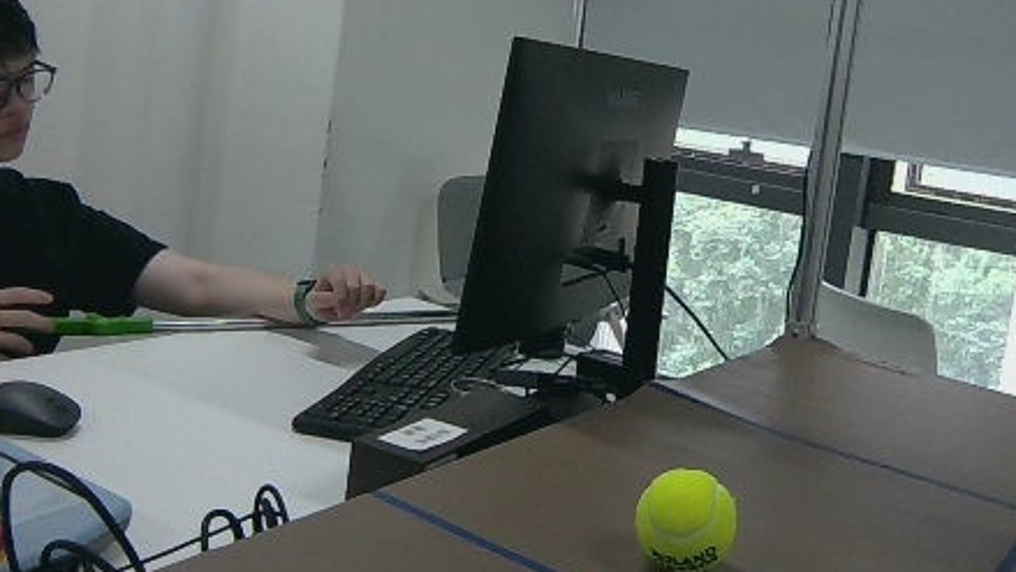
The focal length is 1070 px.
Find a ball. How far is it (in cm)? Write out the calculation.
Pixel: (688, 510)
Endpoints: (649, 485), (721, 557)
Size in the image = √((721 − 649)² + (557 − 485)²) = 102 px
Actual size ≈ 6.6 cm
Depth = focal length × actual size / size in the image = 1070 × 6.6 / 102 = 69.2 cm
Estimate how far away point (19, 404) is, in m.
1.074
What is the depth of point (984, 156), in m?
1.977
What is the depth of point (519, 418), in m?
1.091
